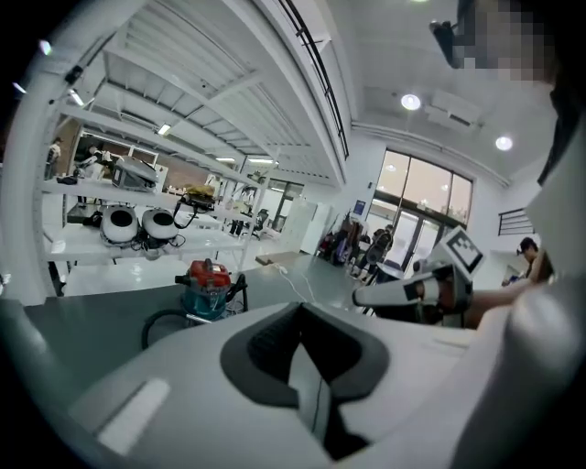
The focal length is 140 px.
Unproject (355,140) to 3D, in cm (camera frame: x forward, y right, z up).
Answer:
(435.6, 222.6, 354.8)

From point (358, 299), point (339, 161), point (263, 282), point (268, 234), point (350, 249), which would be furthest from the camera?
point (268, 234)

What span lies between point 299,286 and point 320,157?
2815 mm

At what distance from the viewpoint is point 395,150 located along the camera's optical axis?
4.023 meters

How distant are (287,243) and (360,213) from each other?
269.0cm

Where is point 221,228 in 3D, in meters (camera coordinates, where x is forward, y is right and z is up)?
(2.036, -1.196, 0.102)

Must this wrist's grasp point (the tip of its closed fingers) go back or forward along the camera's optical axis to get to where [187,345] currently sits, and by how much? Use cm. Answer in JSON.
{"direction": "back", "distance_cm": 6.8}

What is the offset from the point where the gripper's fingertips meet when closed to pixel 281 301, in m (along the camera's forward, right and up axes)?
(1.357, -0.175, -0.705)

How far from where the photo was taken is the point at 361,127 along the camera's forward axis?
397.5cm

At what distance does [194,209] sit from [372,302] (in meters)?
1.333

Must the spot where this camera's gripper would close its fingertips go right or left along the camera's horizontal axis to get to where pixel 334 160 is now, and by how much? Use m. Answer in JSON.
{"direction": "right", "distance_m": 0.964}

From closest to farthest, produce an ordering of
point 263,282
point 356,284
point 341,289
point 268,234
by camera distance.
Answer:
point 263,282
point 341,289
point 356,284
point 268,234

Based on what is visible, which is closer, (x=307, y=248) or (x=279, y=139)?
(x=279, y=139)

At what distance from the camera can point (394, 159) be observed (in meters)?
4.083

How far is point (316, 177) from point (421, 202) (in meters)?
3.927

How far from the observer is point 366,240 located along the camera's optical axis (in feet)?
12.626

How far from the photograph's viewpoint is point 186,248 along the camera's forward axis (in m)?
1.078

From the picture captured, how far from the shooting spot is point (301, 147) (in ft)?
10.531

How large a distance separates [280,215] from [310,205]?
1.519m

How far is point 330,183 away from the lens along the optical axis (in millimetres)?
4834

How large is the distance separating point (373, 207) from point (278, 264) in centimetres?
382.6

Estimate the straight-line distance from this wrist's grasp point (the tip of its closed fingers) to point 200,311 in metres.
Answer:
1.043

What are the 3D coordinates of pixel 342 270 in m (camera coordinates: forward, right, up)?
(3.785, 1.337, -1.028)

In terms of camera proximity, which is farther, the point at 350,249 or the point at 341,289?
the point at 350,249

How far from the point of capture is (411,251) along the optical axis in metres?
3.822

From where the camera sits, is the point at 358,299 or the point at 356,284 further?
the point at 356,284

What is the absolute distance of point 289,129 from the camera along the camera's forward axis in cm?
258.2
